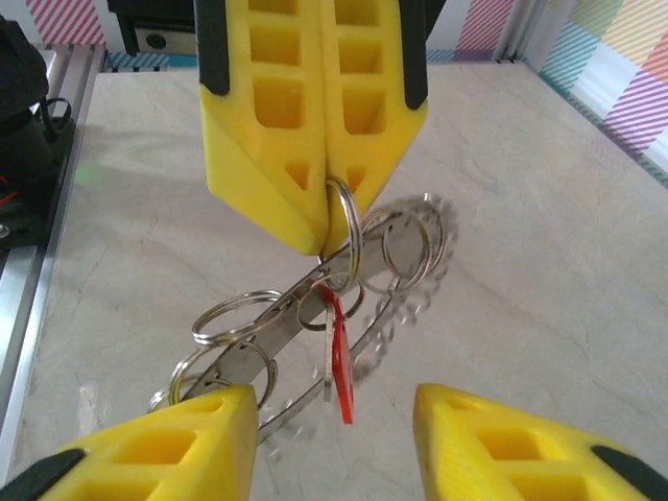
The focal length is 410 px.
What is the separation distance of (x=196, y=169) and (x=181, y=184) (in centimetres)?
2.8

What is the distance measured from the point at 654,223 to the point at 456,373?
341mm

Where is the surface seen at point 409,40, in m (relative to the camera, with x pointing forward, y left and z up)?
(0.094, -0.019, 0.049)

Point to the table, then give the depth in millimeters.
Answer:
[543,209], 472 millimeters

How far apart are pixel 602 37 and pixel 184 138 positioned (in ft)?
2.099

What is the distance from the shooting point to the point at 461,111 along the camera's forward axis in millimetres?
599

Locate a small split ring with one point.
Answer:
[355,238]

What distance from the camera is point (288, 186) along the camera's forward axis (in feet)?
0.279

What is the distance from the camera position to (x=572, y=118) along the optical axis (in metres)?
0.620

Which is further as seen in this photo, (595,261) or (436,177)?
(436,177)

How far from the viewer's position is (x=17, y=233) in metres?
0.367

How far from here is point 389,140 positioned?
0.092 m

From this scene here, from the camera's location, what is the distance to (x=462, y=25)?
749 mm

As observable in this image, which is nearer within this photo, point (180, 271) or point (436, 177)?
point (180, 271)

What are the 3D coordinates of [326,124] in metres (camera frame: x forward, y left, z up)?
(0.089, 0.001, 0.027)

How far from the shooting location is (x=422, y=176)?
489mm

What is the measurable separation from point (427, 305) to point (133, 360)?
0.242m

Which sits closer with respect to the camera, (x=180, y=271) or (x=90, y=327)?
(x=90, y=327)

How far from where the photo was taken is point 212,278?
0.364 metres

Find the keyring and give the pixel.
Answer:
(427, 259)
